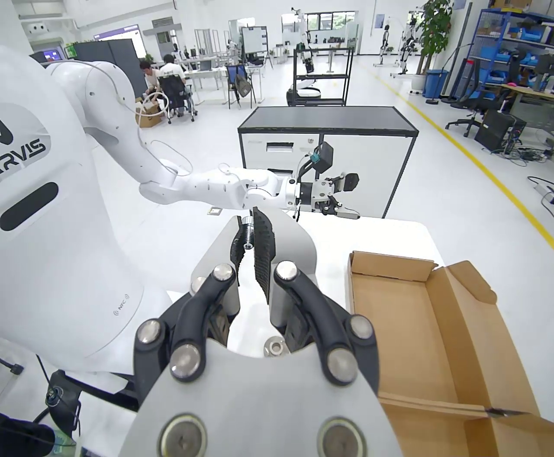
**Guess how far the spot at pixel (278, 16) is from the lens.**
483.0 cm.

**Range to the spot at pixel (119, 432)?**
58.1 cm.

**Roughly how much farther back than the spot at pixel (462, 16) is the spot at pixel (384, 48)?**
179.7 cm.

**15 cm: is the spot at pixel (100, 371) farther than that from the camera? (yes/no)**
Yes.

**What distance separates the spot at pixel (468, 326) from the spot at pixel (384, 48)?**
687.8 cm.

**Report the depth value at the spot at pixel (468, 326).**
40.2 cm.

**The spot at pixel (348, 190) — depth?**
52.6 cm.

